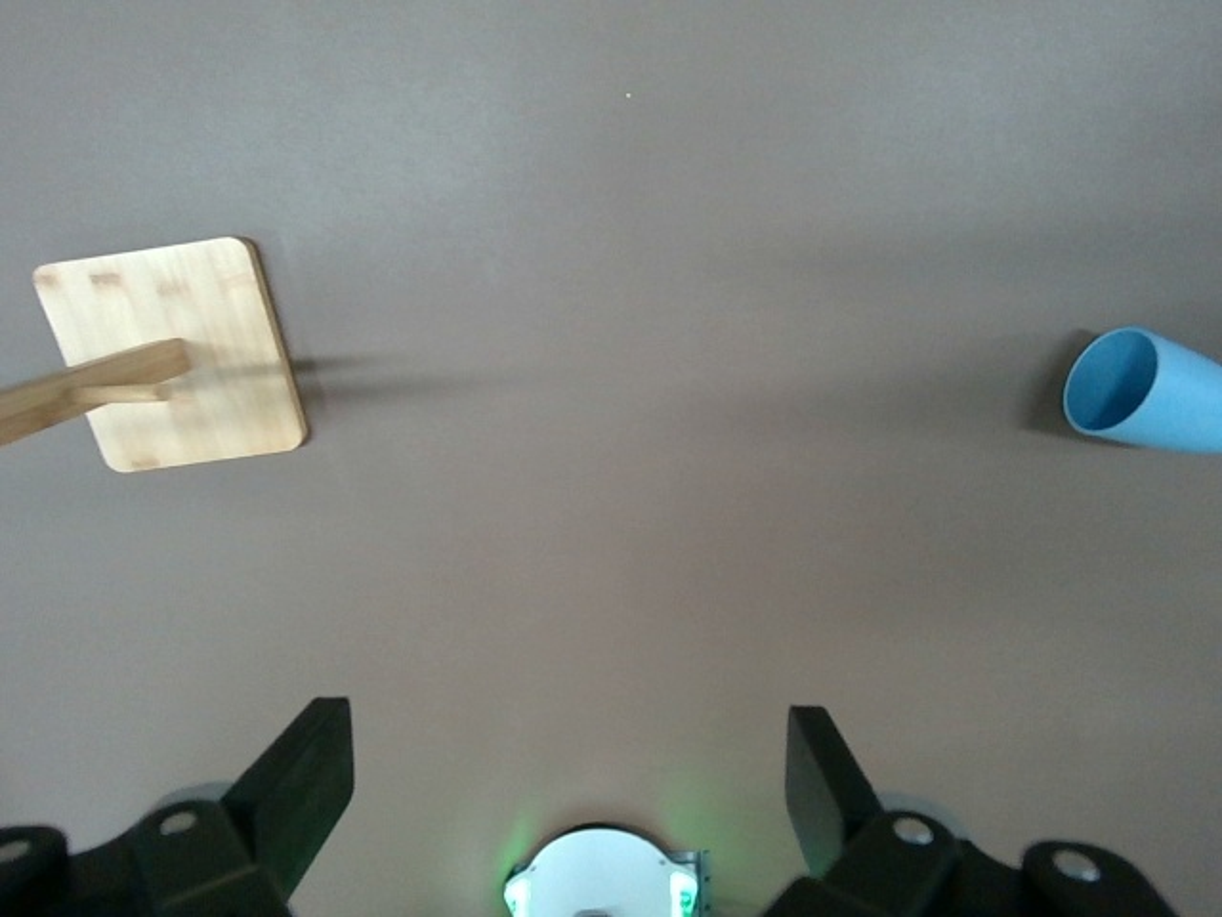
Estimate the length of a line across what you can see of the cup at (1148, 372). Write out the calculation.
Real size ≈ 8.1 cm
Endpoints: (1138, 446), (1154, 332)
Size in pixels = √((1154 − 1138)² + (446 − 332)²) = 115 px
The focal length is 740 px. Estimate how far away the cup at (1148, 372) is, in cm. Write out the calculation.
Distance = focal length × real size ÷ size in pixels = 740 × 8.1 ÷ 115 = 52.1 cm
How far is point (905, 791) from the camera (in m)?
0.701
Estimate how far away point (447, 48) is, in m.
0.486
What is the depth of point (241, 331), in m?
0.538
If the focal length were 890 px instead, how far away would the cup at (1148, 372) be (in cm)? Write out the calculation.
Distance = focal length × real size ÷ size in pixels = 890 × 8.1 ÷ 115 = 62.7 cm
